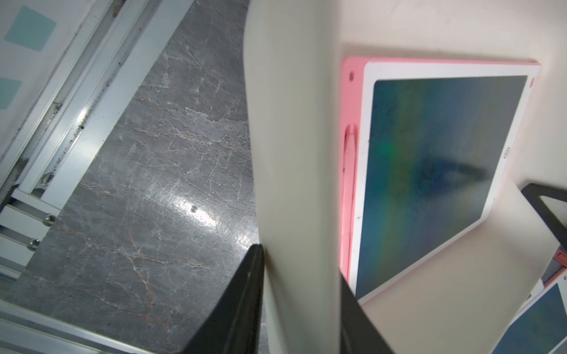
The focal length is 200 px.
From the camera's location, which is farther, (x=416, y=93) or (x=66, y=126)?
(x=66, y=126)

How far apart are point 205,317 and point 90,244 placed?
137mm

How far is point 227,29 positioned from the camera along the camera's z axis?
0.625ft

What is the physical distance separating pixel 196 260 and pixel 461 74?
26.6 cm

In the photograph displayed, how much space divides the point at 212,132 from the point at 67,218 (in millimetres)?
155

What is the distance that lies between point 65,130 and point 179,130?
95 millimetres

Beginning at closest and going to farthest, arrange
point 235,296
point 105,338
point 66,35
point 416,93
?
1. point 235,296
2. point 416,93
3. point 66,35
4. point 105,338

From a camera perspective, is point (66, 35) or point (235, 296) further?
point (66, 35)

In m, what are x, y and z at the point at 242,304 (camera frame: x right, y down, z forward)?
(-0.013, 0.038, 0.062)

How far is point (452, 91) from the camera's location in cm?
11.9

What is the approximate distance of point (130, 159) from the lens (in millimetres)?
189

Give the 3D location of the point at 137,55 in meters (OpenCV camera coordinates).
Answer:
(-0.133, -0.100, 0.179)

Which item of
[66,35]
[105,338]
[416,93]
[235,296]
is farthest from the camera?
[105,338]

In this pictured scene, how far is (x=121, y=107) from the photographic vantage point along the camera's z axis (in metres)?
0.182

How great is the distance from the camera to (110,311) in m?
0.204

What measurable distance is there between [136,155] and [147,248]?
0.296 feet

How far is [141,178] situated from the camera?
0.194 metres

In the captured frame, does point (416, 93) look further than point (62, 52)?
No

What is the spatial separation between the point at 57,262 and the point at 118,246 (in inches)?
2.11

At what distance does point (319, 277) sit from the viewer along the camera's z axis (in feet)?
0.198

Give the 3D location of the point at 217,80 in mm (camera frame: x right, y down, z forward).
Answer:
(-66, -85, 195)

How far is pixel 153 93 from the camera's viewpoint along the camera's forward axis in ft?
0.610

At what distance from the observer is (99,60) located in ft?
0.574
